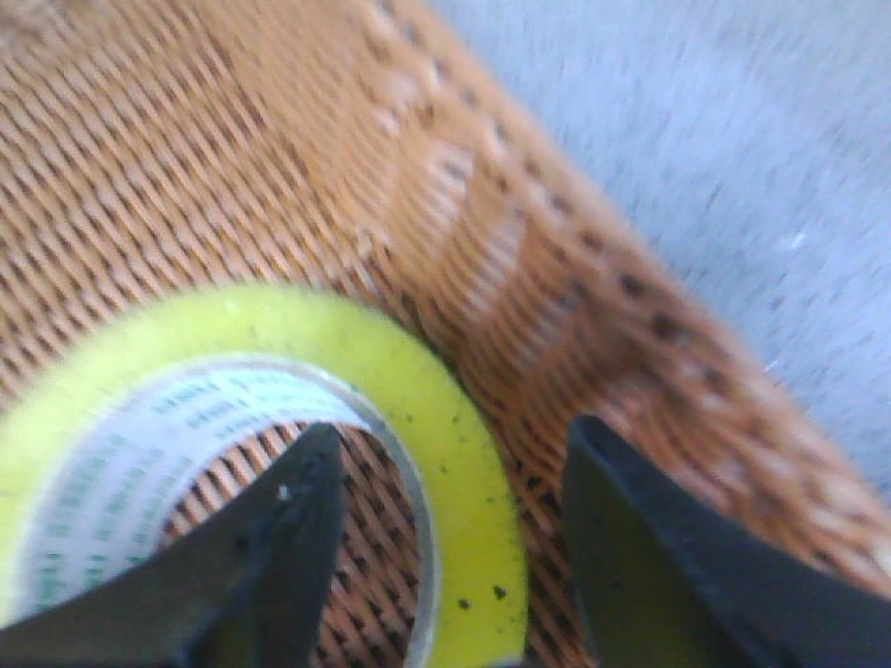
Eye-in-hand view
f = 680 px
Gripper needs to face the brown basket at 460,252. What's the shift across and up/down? 0.5 cm to the right, then 2.5 cm up
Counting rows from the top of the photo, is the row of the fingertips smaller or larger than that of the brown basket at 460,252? larger
